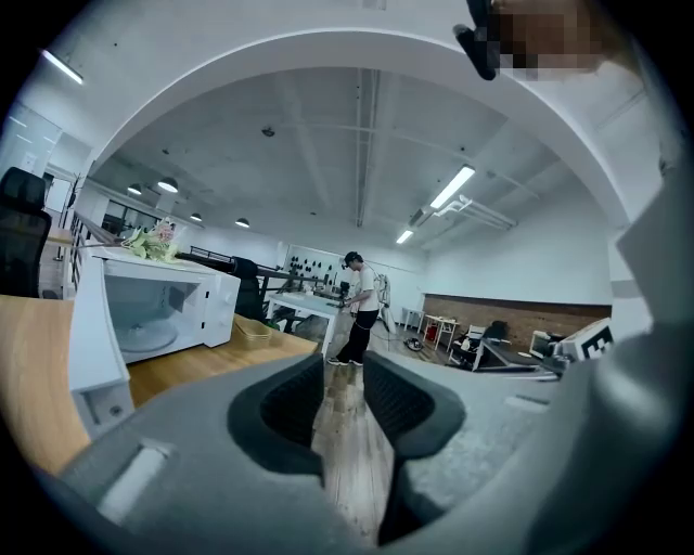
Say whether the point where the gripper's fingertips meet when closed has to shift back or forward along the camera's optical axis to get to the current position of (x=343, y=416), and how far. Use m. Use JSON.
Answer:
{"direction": "forward", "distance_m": 0.999}

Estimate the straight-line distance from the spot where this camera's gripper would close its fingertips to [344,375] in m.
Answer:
2.03

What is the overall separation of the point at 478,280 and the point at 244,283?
4.38 m

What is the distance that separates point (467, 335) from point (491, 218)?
2306 mm

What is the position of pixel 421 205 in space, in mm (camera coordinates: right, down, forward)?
(1701, -1596, 3396)

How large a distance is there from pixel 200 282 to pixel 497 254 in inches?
172.44

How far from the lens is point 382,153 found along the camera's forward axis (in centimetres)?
230.1

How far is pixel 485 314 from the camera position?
2.90m

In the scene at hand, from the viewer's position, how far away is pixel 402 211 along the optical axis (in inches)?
150.32

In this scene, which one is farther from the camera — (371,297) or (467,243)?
(467,243)

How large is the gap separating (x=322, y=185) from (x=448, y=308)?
459.1 cm

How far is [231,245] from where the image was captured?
4327mm

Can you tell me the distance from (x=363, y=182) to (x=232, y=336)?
3522 millimetres

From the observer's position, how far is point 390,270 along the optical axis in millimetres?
5277

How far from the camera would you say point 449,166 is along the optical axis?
2132mm

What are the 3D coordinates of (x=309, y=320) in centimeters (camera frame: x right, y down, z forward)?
(-88.3, 107.5, 372.8)

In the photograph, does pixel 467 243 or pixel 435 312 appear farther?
pixel 435 312

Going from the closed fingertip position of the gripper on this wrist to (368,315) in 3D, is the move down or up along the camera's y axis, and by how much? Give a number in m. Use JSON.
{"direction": "down", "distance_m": 0.477}

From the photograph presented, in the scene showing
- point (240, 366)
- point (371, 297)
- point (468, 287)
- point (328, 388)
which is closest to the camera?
point (240, 366)

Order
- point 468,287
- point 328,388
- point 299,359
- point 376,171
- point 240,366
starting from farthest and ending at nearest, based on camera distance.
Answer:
point 468,287
point 376,171
point 328,388
point 240,366
point 299,359

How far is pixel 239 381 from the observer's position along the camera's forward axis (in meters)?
0.06

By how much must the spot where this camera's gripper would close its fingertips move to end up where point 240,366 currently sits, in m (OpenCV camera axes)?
(-0.325, 0.221, 0.288)

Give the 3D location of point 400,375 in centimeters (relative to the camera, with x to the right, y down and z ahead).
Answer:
(2.6, 5.0, 7.1)

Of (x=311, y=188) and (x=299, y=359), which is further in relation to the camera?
(x=311, y=188)

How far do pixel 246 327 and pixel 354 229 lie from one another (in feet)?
16.13

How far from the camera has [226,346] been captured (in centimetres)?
47.0

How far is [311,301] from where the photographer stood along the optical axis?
207.3cm
